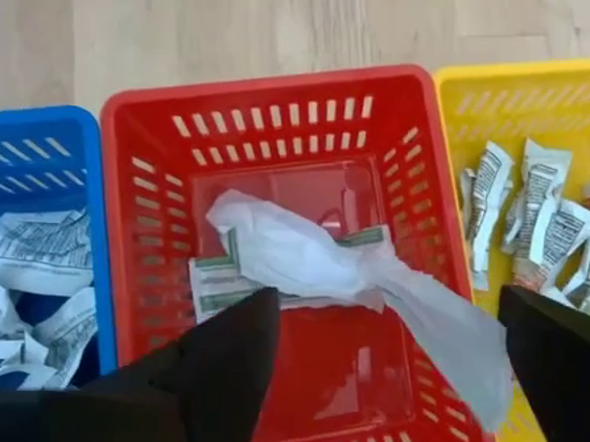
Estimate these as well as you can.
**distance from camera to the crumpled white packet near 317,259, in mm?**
174 millimeters

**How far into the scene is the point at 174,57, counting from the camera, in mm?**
212 millimeters

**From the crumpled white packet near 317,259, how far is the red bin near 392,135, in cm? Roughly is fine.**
6 centimeters

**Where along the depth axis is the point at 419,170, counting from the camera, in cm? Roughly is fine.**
16 centimeters

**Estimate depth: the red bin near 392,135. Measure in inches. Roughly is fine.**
7 inches

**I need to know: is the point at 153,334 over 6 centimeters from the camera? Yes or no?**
yes

